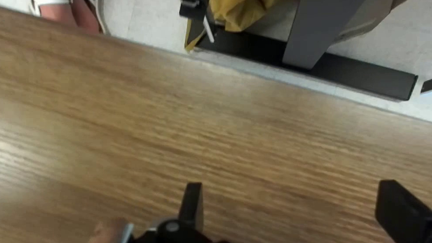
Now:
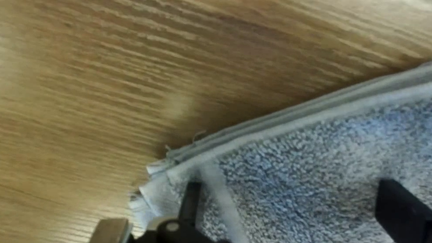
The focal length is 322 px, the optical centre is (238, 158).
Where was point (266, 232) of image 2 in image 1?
out of view
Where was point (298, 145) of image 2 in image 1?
out of view
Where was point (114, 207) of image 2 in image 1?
out of view
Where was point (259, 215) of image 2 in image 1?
out of view
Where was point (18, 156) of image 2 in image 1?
out of view
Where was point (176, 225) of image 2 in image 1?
on the gripper
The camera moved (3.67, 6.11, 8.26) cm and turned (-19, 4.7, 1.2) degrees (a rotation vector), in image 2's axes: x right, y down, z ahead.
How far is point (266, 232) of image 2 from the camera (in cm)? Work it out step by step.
In image 1: out of view, so can't triangulate
Depth ≈ 17.2 cm
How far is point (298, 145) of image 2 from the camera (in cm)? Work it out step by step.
In image 1: out of view, so can't triangulate
Depth ≈ 15.4 cm
